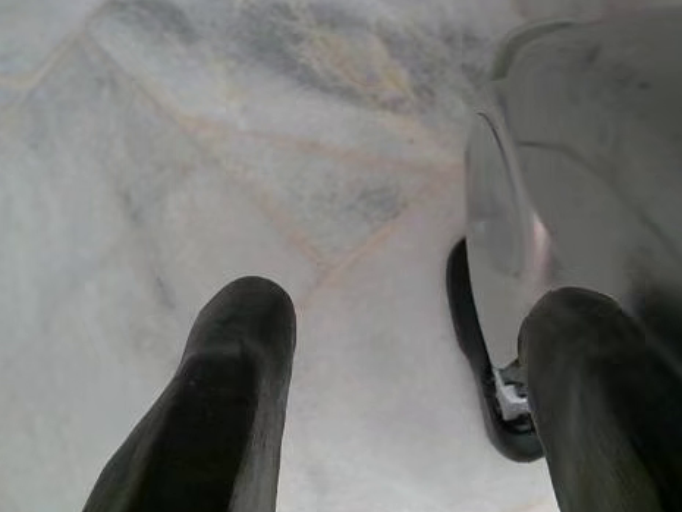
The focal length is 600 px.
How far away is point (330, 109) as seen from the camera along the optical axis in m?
0.533

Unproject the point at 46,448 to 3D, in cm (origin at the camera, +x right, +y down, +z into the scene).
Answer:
(-28.7, 18.7, 57.8)

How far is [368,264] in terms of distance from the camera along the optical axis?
531mm

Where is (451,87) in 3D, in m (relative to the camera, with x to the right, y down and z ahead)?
(0.095, -0.145, 0.519)

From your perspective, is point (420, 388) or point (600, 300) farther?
point (420, 388)

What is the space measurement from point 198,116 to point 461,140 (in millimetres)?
235

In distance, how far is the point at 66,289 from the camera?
57.0 centimetres

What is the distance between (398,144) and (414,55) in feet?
0.255

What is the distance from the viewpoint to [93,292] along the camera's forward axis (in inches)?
22.34

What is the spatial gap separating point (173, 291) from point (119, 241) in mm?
69

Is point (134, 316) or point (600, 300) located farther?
point (134, 316)

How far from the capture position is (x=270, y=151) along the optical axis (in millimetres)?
540

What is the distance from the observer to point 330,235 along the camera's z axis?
53.5 cm

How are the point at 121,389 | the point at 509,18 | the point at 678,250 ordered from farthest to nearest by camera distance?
the point at 121,389, the point at 509,18, the point at 678,250

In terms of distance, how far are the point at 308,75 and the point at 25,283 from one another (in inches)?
13.02

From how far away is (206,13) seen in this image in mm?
545

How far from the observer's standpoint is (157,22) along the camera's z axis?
0.550 m

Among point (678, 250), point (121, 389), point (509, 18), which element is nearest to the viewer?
point (678, 250)

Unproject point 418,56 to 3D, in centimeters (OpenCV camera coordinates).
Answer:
(6.8, -17.2, 52.3)

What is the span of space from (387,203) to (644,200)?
435mm

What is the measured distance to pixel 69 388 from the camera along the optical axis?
57.4 cm

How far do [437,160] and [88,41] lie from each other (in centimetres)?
33.3

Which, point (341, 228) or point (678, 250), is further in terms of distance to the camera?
point (341, 228)
